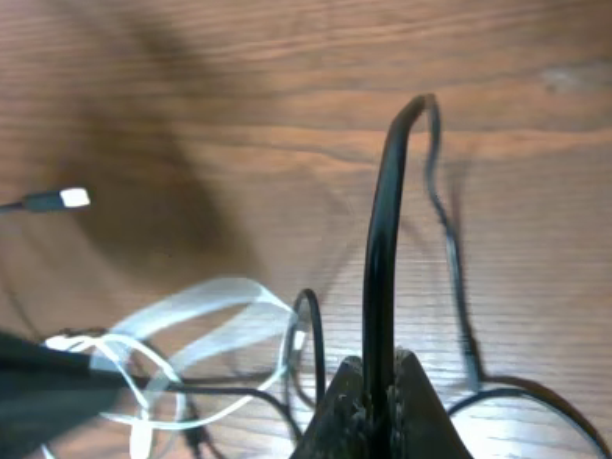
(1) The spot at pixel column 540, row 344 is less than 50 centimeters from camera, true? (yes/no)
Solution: yes
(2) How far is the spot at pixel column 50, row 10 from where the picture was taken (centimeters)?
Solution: approx. 40.7 centimeters
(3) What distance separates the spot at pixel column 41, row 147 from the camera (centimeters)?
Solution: approx. 40.9 centimeters
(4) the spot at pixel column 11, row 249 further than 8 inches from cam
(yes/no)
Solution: yes
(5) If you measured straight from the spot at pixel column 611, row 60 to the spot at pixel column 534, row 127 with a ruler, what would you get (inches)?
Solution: approx. 2.1 inches
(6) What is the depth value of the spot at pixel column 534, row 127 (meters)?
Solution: approx. 0.268 meters
